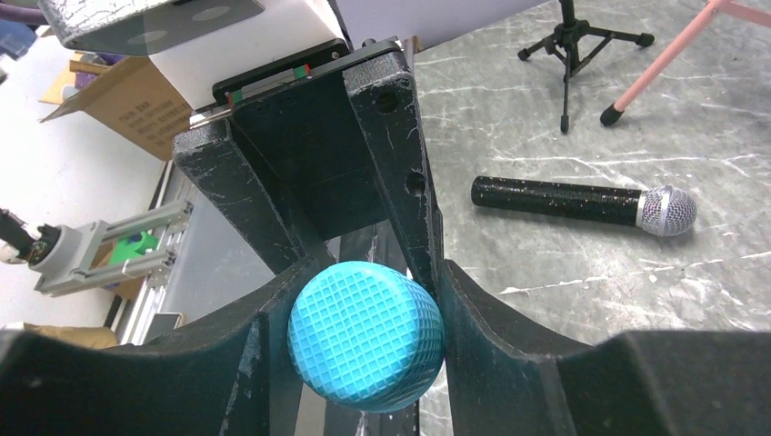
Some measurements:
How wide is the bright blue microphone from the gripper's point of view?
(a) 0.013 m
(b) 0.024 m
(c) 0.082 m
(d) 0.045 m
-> (d) 0.045 m
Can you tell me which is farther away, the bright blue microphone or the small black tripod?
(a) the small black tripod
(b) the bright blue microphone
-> (a) the small black tripod
